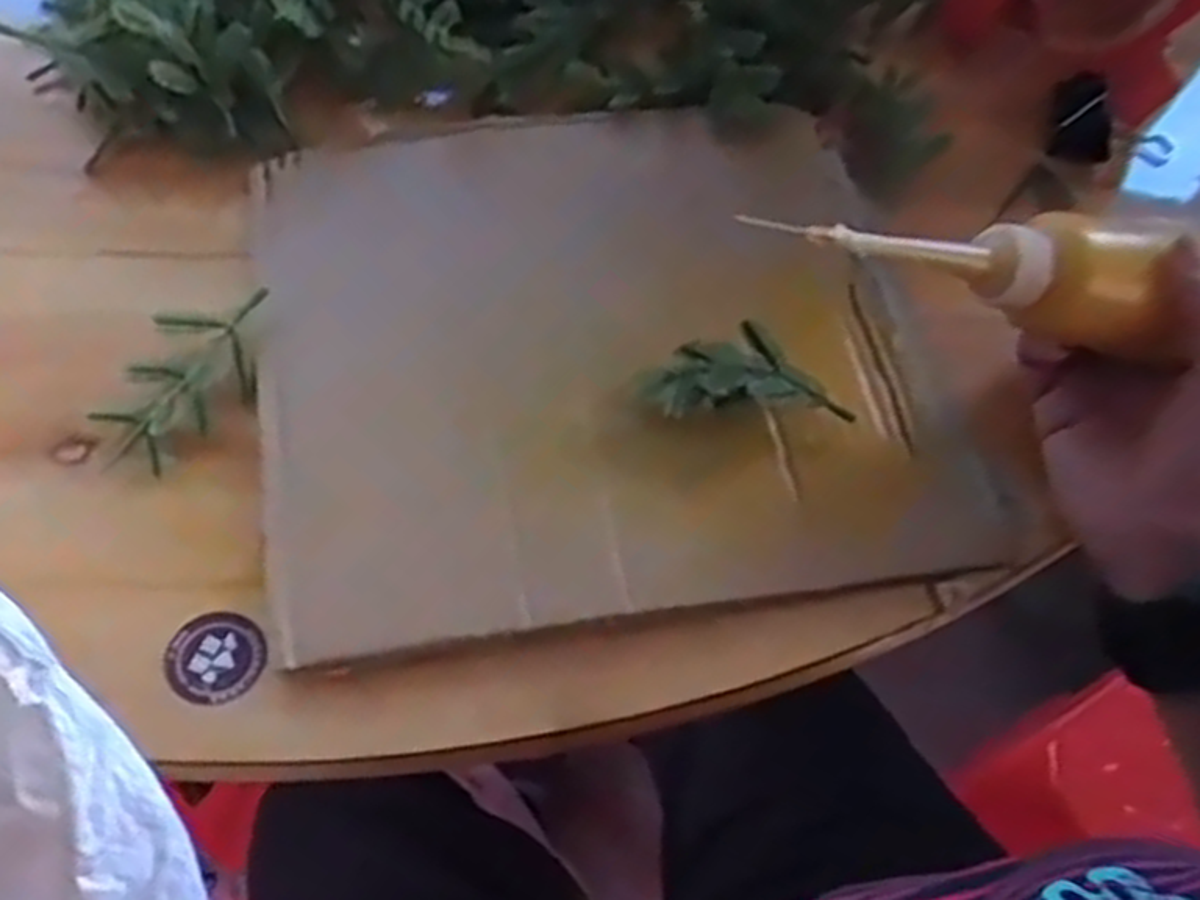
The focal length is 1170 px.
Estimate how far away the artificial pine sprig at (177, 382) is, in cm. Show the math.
Edges: (90, 420), (266, 288)
True span: about 8.7 cm
Span in pixels = sqrt((266 - 90)^2 + (420 - 288)^2) = 220 px
Depth = focal length * true span / span in pixels = 1170 * 8.7 / 220 = 46.3 cm
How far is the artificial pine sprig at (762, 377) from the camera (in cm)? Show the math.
Edges: (642, 393), (831, 399)
True span: about 7.6 cm
Span in pixels = sqrt((831 - 642)^2 + (399 - 393)^2) = 189 px
Depth = focal length * true span / span in pixels = 1170 * 7.6 / 189 = 47.0 cm
